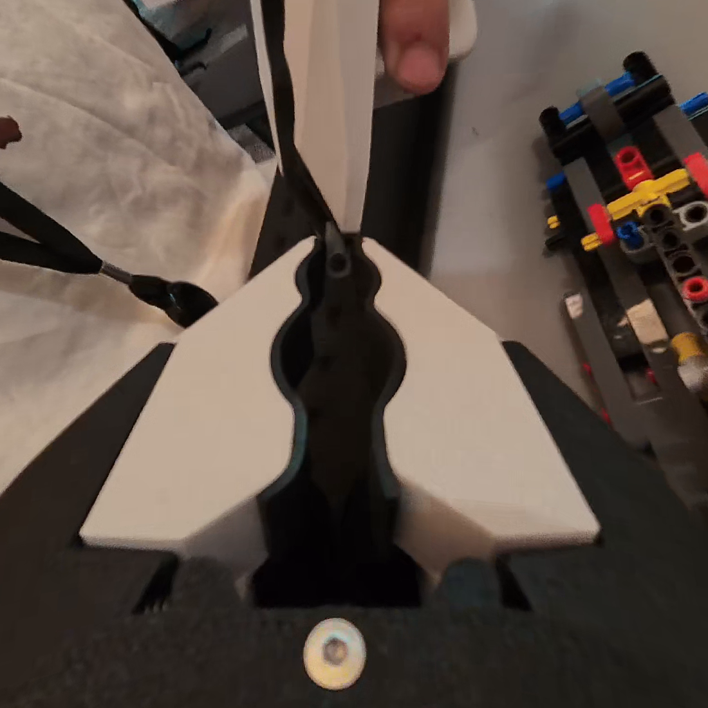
Input: Give me the range from the camera to the spot at pixel (x=115, y=335).
Output: 28.0 cm
Input: what is distance of the spot at pixel (x=527, y=260) to the camera
Output: 19.7 cm
Input: At what distance from the camera does the spot at pixel (x=307, y=318) appear?
Output: 10.4 cm
Input: What's the spatial distance between the spot at pixel (x=527, y=260) and the spot at pixel (x=355, y=606)?
Output: 14.0 cm
Input: i need the depth for the spot at pixel (x=288, y=159)
Output: 14.5 cm
